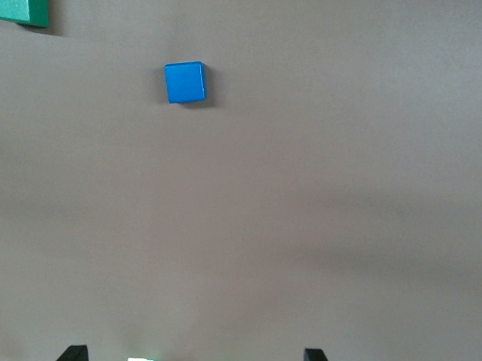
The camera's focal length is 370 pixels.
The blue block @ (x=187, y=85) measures 2 inches across.
